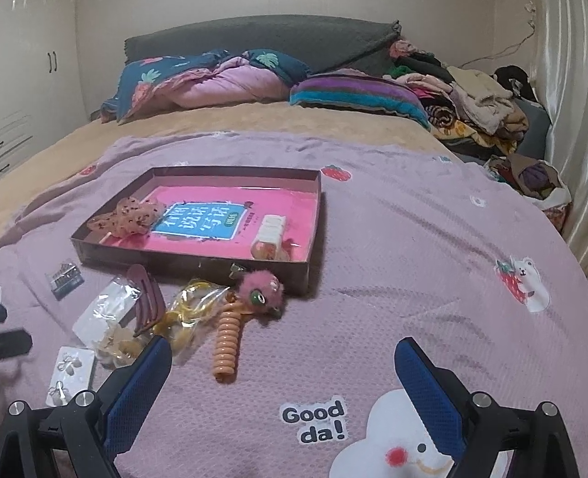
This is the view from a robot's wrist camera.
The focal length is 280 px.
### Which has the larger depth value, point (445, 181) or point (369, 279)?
point (445, 181)

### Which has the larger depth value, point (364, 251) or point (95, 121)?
point (95, 121)

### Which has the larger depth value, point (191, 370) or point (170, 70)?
point (170, 70)

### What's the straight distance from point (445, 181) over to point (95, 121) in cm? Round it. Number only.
196

